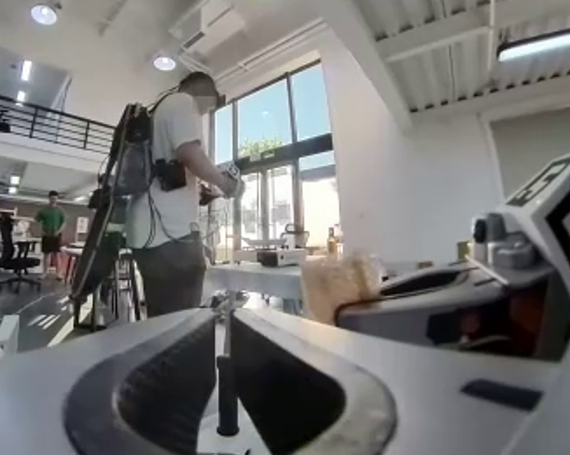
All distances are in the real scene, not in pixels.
### I'm wondering how far the point at (x=275, y=364) is from the point at (x=453, y=172). No need to be exact.
4.1 m

### Which lies at the greater depth: the point at (x=252, y=343) or the point at (x=453, y=172)?
The point at (x=453, y=172)

### Which is farther out, the point at (x=257, y=172) or the point at (x=392, y=170)?
The point at (x=257, y=172)

### Camera-wise, the point at (x=4, y=86) or the point at (x=275, y=364), which is closer?
The point at (x=275, y=364)

